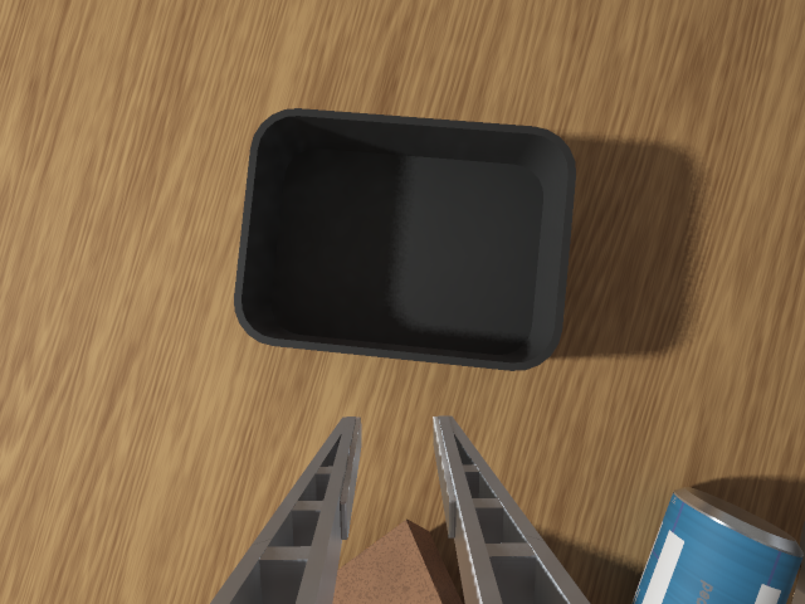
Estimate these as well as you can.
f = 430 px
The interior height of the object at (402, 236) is 41 millimetres.
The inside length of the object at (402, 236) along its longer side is 152 millimetres.
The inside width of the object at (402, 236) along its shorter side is 110 millimetres.
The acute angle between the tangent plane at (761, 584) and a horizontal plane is 2°.
